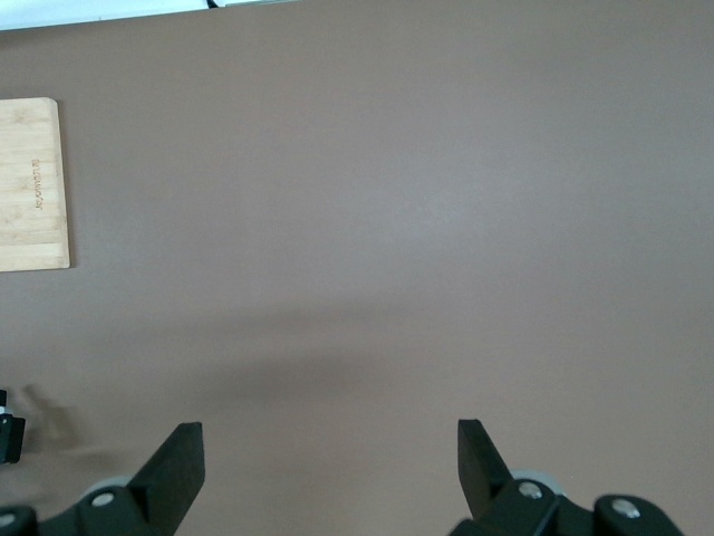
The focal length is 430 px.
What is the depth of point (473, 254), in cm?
59.8
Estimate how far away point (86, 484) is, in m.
0.633
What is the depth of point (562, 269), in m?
0.594
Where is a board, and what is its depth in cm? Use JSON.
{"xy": [34, 211], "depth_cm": 60.5}
